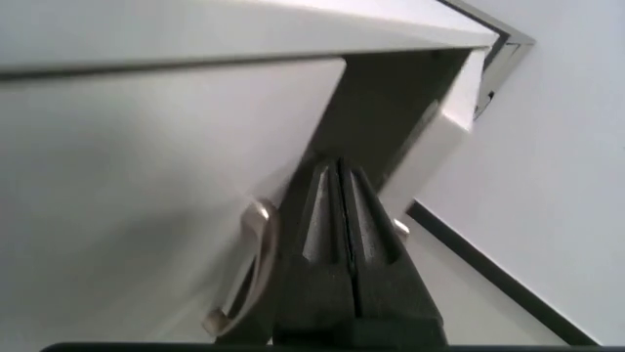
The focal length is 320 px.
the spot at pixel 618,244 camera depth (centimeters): 84.5
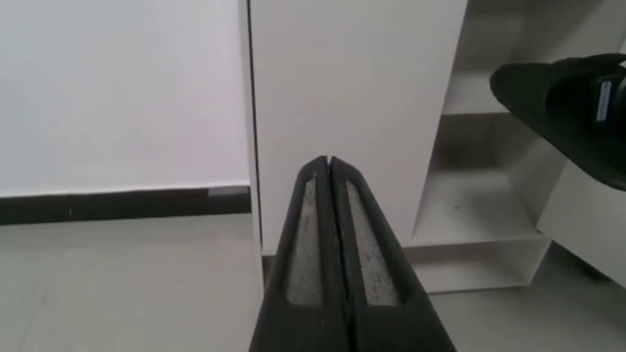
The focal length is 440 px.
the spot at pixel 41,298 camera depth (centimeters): 63.1
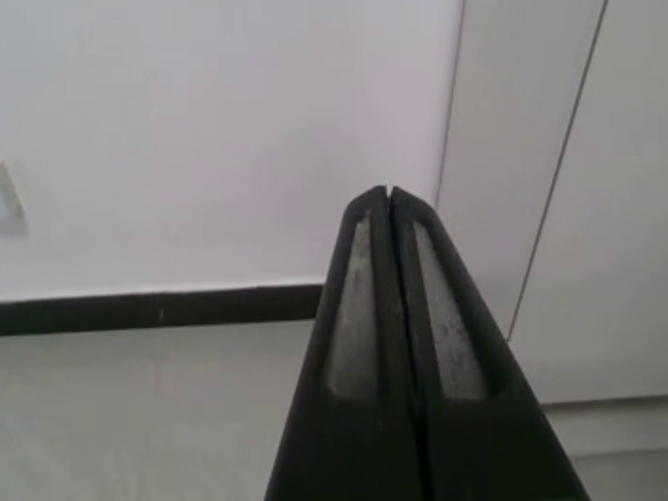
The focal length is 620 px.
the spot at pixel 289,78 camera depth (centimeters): 58.2
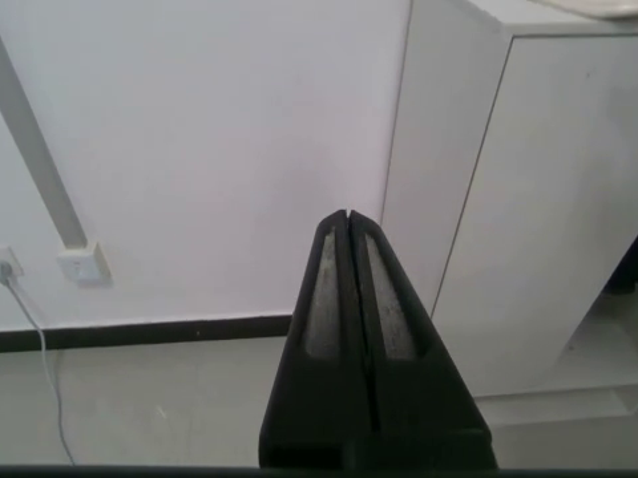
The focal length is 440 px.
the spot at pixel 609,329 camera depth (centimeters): 75.1
